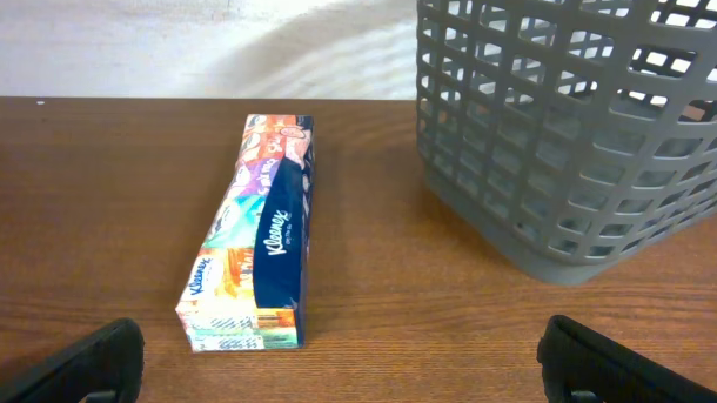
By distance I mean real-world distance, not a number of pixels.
Between pixel (440, 156) and pixel (709, 87), what's the distance?
Approx. 0.206 m.
I want to know how far pixel (440, 156) is from the camera.
Approx. 0.367 m.
How much distance separates the camera from pixel (683, 243)?
Approx. 0.363 m.
Need to know the nearer one: pixel (709, 87) or pixel (545, 243).
Pixel (709, 87).
Between pixel (118, 301) and pixel (146, 213), which is further from where the shot was taken?
Pixel (146, 213).
Work out how far pixel (367, 267) is from the camera's viewpoint.
Approx. 0.328 m.
